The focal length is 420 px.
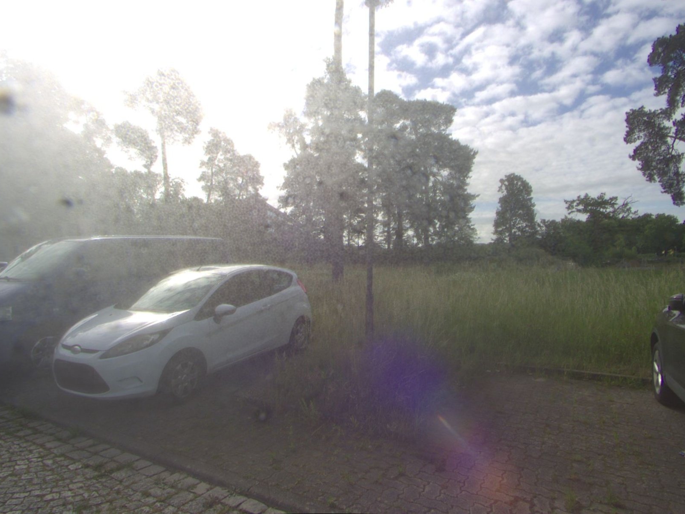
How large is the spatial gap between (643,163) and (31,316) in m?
47.4

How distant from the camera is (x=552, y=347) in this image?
642cm

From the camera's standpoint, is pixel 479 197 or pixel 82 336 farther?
pixel 479 197

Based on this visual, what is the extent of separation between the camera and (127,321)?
4.65 metres

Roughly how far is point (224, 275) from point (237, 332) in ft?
2.53

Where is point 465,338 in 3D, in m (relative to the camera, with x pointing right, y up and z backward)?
(1.88, -1.20, -6.51)

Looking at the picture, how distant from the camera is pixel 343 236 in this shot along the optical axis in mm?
18102

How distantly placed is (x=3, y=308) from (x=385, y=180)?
4944cm

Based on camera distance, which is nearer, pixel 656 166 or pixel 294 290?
pixel 294 290

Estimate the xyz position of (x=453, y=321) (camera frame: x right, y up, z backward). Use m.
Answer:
(1.62, -0.91, -6.23)

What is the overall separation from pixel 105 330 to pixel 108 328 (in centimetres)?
5

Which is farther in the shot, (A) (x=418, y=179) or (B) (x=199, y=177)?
(B) (x=199, y=177)

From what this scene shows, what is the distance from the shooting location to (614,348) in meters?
6.11

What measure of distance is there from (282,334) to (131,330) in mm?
2374

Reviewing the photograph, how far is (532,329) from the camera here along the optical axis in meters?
6.70

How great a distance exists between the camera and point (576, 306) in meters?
7.46

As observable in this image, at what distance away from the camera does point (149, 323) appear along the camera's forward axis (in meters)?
4.55

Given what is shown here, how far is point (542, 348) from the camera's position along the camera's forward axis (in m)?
6.57

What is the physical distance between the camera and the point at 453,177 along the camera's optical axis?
1838 inches

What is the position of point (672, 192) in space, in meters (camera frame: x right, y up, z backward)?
(28.92, 5.42, -38.22)

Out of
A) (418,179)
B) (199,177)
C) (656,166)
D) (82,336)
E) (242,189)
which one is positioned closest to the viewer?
(82,336)

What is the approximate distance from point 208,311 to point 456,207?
142ft

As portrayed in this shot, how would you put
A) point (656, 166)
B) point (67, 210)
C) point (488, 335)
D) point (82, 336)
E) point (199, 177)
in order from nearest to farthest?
point (82, 336)
point (488, 335)
point (67, 210)
point (656, 166)
point (199, 177)
